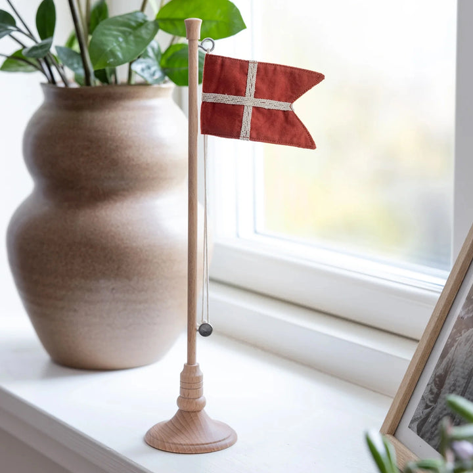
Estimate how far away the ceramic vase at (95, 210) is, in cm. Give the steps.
Opposite edges: (104, 85), (101, 370)
Physical span ≈ 27.5 cm
Apparent span = √((104 − 101)² + (370 − 85)²) = 285 px
Focal length ≈ 1580 px
Distance = focal length × physical span / apparent span = 1580 × 27.5 / 285 = 152.5 cm
